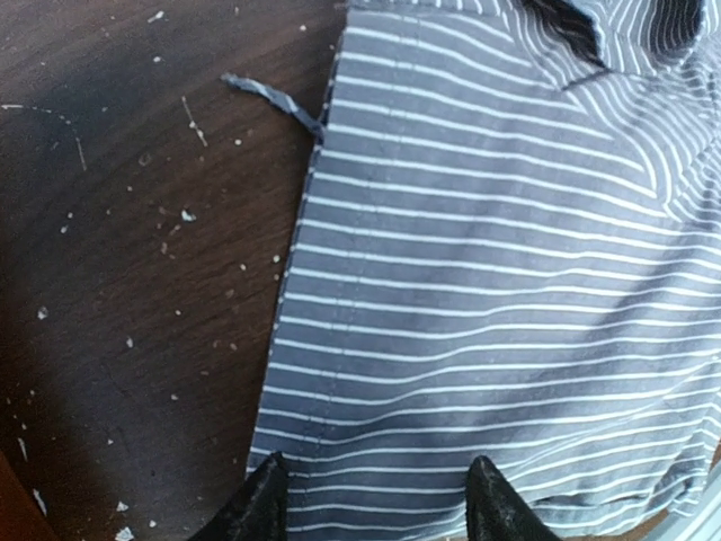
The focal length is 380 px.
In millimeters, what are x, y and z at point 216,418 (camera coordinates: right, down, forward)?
(-44, 39, 97)

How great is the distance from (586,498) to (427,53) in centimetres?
15.8

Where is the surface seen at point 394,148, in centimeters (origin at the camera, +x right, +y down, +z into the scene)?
(0.7, -3.7, 10.1)

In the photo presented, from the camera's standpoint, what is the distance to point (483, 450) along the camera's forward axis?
0.105 metres

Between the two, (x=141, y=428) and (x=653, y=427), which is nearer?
(x=141, y=428)

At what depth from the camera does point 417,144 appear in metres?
0.102

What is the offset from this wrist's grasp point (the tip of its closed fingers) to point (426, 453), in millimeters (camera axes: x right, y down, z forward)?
(15, -1, 10)

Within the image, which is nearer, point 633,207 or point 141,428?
point 141,428

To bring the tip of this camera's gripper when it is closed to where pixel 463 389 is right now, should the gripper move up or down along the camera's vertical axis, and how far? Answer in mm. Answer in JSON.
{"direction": "up", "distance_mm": 20}

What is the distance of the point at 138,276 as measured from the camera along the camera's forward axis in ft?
0.303

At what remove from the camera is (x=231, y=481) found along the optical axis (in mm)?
98

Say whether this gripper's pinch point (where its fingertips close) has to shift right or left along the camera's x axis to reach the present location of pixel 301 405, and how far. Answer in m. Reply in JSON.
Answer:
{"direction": "left", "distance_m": 0.020}

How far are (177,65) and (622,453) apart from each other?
201 millimetres

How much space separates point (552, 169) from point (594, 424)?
9.0 cm

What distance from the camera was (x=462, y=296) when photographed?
0.347 feet

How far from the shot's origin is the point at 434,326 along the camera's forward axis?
4.13 inches

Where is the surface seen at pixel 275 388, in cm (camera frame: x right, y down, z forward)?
(-2.6, 2.9, 9.9)

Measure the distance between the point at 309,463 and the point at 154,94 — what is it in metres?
0.118

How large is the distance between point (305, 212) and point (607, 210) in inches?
3.97

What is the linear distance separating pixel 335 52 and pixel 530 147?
2.62 inches

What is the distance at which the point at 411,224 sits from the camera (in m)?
0.103

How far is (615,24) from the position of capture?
109 mm

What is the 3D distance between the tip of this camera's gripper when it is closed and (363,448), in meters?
0.010

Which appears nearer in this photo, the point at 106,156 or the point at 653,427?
the point at 106,156

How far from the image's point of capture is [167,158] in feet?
0.303
